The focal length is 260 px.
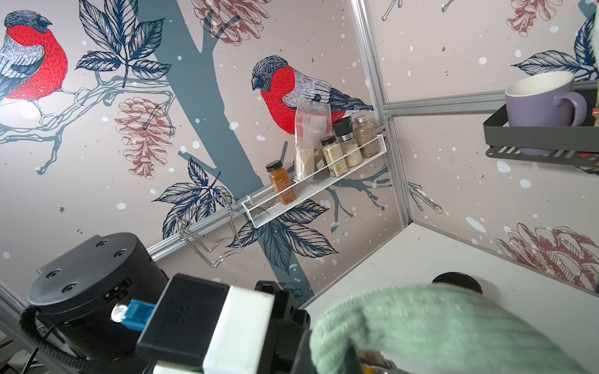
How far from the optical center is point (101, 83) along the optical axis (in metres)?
0.588

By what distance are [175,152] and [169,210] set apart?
13.8 cm

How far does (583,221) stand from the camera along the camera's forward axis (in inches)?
19.53

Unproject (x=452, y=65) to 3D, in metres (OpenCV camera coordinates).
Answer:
(0.382, -0.280, 0.608)

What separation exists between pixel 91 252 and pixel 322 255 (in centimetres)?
75.4

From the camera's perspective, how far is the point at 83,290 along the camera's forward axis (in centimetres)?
16.6

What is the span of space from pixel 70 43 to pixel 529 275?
112.3 centimetres

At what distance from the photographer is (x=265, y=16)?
0.683m

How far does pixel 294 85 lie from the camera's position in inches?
29.23

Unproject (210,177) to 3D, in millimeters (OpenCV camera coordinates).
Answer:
(-229, -23, 704)

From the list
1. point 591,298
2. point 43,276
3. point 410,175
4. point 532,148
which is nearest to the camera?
point 43,276

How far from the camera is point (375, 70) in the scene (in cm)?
80.5

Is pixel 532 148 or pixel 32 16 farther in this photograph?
pixel 32 16

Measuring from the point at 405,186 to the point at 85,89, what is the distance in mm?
935

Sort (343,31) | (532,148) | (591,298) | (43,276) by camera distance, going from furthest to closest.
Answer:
(343,31) > (591,298) > (532,148) > (43,276)

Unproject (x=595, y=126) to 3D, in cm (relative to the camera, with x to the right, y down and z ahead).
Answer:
(42.2, -8.1, 32.3)

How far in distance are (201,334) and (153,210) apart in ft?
2.083

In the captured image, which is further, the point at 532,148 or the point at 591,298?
the point at 591,298

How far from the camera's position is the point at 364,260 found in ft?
2.849

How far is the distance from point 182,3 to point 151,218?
1.533ft

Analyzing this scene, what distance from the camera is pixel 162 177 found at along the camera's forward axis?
2.172ft

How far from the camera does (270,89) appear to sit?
72.0 cm

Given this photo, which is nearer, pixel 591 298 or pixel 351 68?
pixel 591 298
